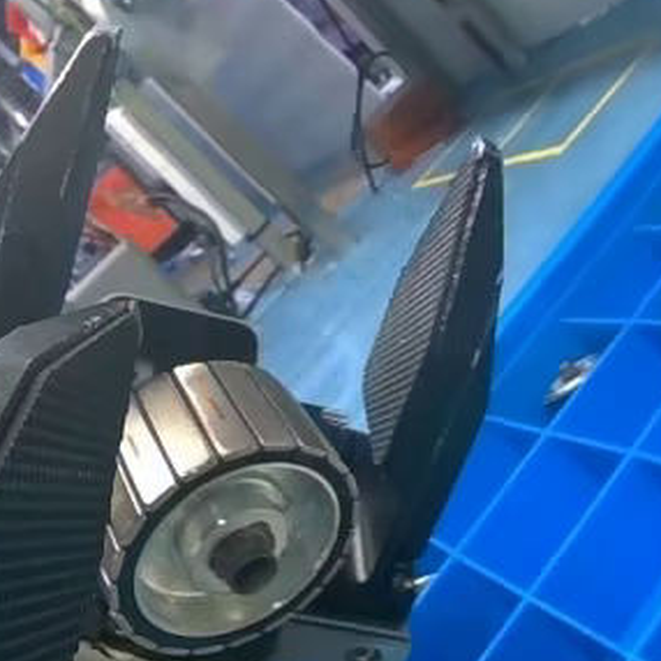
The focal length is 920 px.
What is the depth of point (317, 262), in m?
1.062
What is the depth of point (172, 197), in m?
1.157
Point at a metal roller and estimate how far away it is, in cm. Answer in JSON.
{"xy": [234, 500], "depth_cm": 12.9}
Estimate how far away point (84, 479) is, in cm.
8.7
